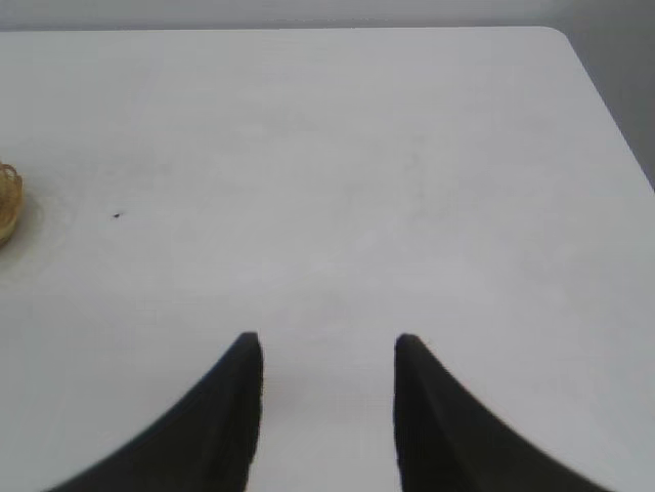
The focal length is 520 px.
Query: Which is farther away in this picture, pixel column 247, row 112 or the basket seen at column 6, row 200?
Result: Pixel column 247, row 112.
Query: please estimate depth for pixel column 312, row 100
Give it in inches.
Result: ~21.4 in.
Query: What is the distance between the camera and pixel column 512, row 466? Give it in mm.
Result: ~72 mm.
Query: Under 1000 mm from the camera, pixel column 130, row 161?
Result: Yes.
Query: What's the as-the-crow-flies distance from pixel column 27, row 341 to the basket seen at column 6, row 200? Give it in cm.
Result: ~12.3 cm.
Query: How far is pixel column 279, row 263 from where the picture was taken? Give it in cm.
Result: ~40.7 cm.
